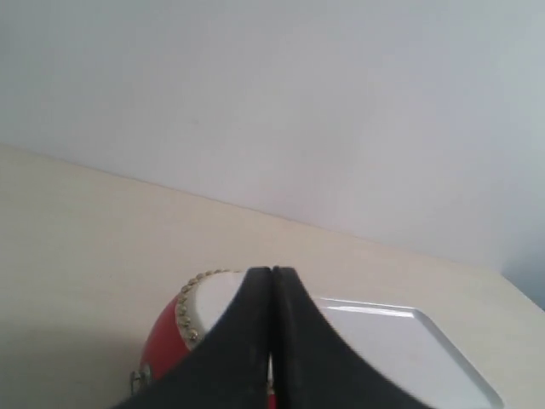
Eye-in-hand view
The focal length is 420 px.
Query: From the camera's viewpoint, is the point at 468,368 closer in than the point at 518,86? (yes/no)
Result: yes
Query: From the camera's viewpoint, is the point at 533,316 closer in than the point at 205,123? (yes/no)
Result: no
Query: From the camera's viewpoint, is the point at 273,240 closer in than the point at 45,218? (yes/no)
Result: no
